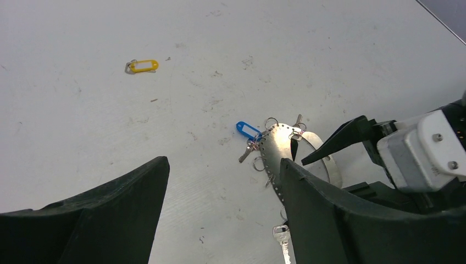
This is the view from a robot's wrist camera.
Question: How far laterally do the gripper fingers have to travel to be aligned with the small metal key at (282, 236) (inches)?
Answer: right 3.1 in

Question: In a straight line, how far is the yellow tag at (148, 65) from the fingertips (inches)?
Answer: 13.7 in

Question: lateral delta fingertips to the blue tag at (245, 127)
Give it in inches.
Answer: right 1.0 in

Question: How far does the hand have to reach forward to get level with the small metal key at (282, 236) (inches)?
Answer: 0.9 in

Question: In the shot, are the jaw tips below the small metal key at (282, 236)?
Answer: no

